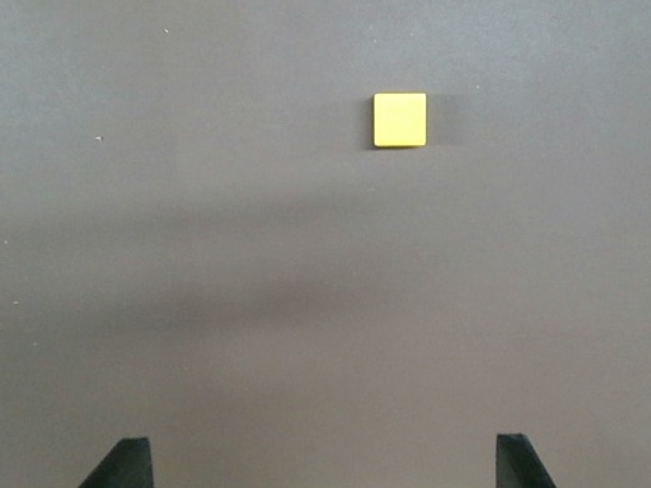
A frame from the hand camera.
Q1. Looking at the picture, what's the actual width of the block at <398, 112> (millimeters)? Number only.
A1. 49

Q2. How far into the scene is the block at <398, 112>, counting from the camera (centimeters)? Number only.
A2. 56.3

